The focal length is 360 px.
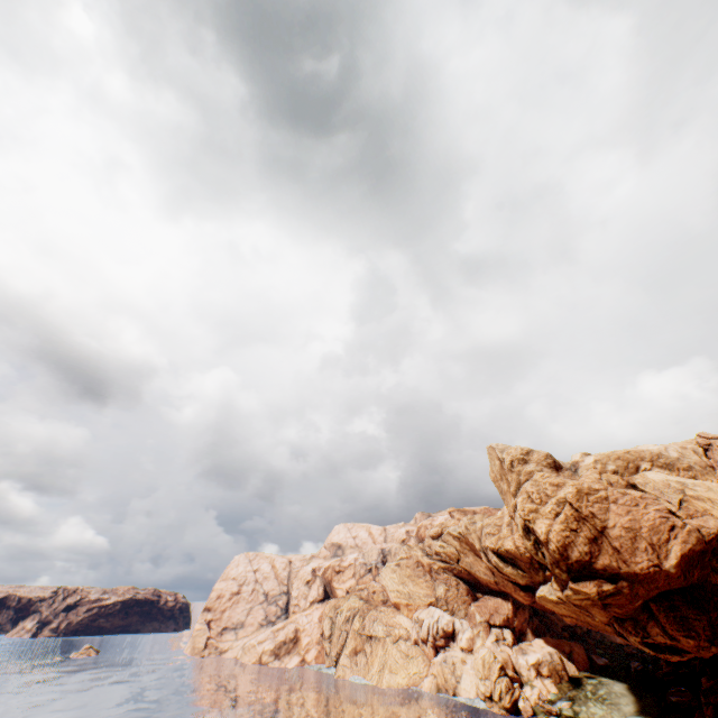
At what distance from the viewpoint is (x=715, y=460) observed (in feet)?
197

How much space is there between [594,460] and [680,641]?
26.0 m

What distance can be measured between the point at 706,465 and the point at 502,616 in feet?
165

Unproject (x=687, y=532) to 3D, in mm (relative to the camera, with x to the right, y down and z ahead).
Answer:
(43704, 23084, 47812)

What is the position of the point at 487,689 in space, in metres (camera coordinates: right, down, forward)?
(23.17, 59.59, 64.75)

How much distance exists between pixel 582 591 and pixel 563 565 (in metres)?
3.58

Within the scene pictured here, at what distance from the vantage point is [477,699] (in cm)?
6719

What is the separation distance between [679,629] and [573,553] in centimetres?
1654

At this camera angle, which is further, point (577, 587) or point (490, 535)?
point (490, 535)

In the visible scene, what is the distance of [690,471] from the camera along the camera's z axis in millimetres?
60875

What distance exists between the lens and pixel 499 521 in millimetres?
79188

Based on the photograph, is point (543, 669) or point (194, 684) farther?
point (194, 684)

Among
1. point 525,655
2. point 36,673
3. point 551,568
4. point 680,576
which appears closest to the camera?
point 680,576

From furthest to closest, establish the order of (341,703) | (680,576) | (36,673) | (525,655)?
(36,673) → (525,655) → (341,703) → (680,576)

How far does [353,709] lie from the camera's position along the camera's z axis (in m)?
62.3

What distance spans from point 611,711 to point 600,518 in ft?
123

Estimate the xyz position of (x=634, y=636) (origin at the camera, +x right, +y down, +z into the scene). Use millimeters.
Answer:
(40949, 41282, 53375)

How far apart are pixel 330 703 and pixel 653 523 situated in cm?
6247

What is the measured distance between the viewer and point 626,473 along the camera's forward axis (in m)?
62.6

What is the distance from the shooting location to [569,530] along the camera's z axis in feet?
173

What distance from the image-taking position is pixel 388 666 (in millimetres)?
79938

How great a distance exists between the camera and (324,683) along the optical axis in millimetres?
77500

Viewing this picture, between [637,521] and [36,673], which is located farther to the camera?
[36,673]
